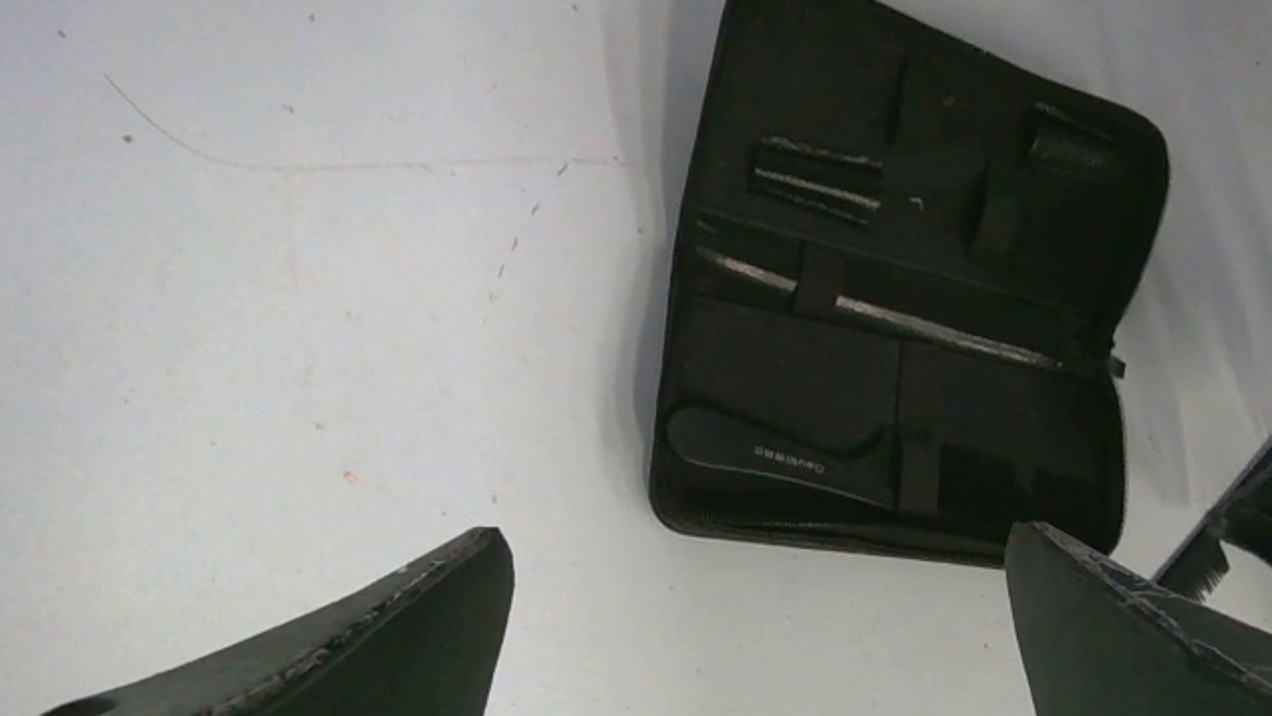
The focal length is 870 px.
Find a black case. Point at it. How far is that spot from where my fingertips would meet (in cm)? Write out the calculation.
Where the fingertips would meet: at (755, 546), depth: about 14.9 cm
Black case: at (920, 198), depth: about 35.8 cm
Forward = object depth - fingertip depth = 35.8 - 14.9 = 20.9 cm
Right of the fingertips: about 6.6 cm
Down from the fingertips: about -11.7 cm
Straight-line distance = sqrt(forward^2 + right^2 + down^2) = sqrt(20.9^2 + 6.6^2 + (-11.7)^2) = 24.8 cm
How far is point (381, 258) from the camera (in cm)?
28.5
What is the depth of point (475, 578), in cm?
13.1
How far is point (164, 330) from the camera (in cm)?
25.7
